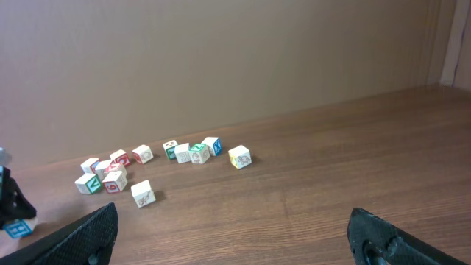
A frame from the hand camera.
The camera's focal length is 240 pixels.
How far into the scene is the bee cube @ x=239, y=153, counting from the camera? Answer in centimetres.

44.6 centimetres

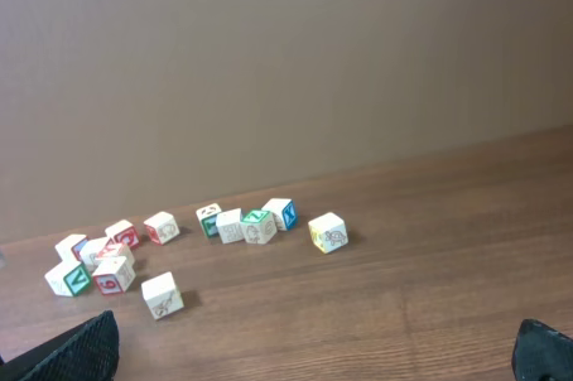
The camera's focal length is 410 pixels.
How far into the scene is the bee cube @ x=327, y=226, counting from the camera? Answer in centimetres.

44.6 centimetres

